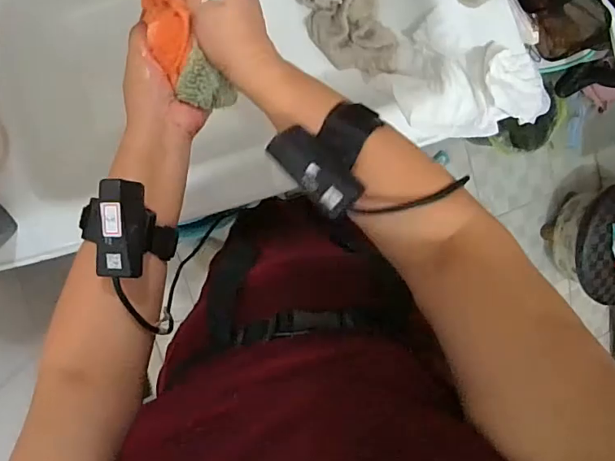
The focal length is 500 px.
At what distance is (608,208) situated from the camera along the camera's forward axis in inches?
45.21

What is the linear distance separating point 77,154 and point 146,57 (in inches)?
10.89

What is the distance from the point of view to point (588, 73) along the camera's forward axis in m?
1.060

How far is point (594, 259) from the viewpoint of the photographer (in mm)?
1174

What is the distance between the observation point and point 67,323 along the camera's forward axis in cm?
34.6

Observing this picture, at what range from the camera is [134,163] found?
1.246ft

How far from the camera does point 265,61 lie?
0.387 metres

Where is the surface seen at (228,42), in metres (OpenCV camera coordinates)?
(-0.061, -0.151, 0.381)

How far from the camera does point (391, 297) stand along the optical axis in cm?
41.1

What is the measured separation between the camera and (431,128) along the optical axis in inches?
24.23

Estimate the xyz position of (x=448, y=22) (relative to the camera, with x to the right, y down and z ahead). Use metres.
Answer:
(0.200, -0.262, 0.609)

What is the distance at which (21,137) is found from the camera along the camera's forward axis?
575 millimetres

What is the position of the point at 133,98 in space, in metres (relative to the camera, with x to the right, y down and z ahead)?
(-0.143, -0.109, 0.388)
